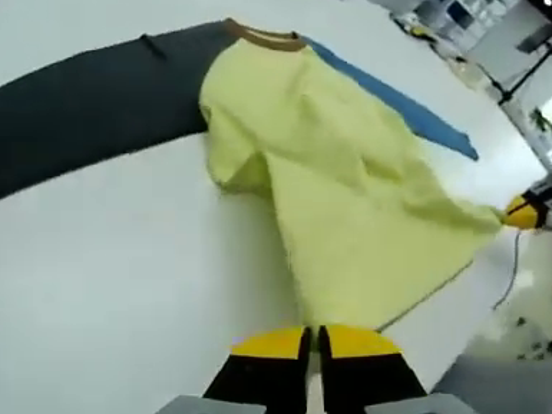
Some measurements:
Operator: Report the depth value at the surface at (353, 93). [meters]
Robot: 0.389 m
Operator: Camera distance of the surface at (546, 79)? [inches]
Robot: 125.6 in
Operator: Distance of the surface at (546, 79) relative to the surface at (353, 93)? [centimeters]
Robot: 549.2 cm
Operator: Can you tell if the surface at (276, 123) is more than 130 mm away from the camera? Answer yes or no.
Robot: yes
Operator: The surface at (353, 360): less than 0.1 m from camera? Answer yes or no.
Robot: yes
